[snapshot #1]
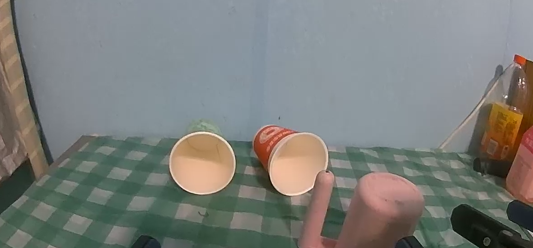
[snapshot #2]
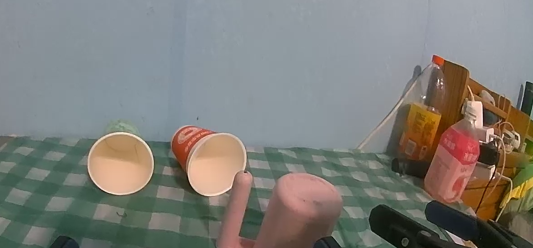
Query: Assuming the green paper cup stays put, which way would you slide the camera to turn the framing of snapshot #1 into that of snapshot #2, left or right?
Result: Right
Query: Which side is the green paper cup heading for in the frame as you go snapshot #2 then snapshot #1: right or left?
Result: Right
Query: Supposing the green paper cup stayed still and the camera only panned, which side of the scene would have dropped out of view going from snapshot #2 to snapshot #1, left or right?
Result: Right
